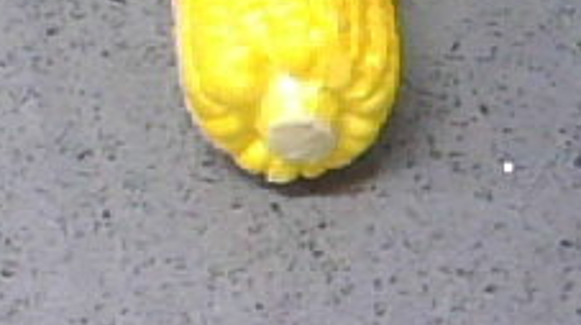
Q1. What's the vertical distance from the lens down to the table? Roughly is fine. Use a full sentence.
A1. The lens's height over the table is 24cm.

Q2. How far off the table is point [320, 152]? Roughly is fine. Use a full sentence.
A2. Relative to the table, the height of point [320, 152] is 2cm.

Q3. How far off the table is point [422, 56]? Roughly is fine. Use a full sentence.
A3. Point [422, 56] is 0cm above the table.

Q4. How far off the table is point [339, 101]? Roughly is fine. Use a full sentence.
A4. Relative to the table, the height of point [339, 101] is 3cm.

